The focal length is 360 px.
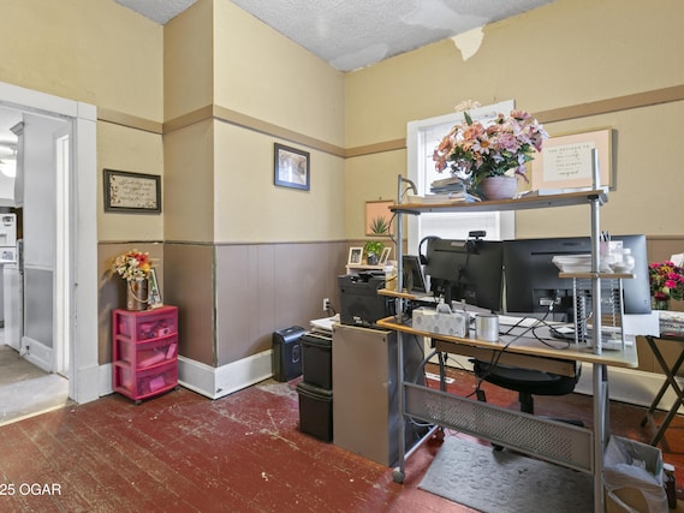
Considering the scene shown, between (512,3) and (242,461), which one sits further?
(512,3)

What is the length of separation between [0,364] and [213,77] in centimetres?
374

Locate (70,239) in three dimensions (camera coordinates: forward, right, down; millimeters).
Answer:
(2929, -2156, -134)

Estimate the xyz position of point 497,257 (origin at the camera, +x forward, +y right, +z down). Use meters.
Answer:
(1.82, 0.81, 0.01)

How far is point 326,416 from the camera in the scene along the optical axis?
2303 millimetres

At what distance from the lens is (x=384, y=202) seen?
398 cm

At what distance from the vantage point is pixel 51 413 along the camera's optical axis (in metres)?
2.75

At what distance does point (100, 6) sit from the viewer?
298cm

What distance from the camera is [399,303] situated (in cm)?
208

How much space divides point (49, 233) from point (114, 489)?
9.15ft

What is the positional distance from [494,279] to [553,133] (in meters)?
1.93

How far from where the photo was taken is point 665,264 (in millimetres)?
2241

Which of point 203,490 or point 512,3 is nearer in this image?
point 203,490

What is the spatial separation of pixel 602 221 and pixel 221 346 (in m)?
3.27

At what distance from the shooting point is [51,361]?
364 cm

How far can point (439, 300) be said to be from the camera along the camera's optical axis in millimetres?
2105

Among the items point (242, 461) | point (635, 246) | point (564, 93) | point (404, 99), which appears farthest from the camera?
point (404, 99)

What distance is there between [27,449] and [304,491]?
181 cm

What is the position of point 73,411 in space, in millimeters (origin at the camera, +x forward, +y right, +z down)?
(2787, -2025, 1175)

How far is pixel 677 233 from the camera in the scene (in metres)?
2.51

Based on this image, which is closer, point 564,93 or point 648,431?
point 648,431

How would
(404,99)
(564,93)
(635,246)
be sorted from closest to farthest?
(635,246) → (564,93) → (404,99)

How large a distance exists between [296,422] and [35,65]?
3.19m
